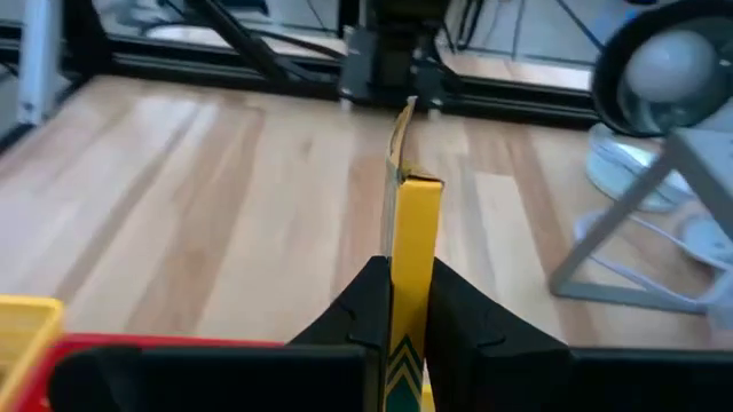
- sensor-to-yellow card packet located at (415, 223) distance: 3 inches
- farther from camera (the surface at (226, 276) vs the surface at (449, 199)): The surface at (449, 199)
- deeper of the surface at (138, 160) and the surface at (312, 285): The surface at (138, 160)
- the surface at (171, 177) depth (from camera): 14 inches
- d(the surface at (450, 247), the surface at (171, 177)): 10 inches
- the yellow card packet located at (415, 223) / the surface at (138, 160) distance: 14 inches
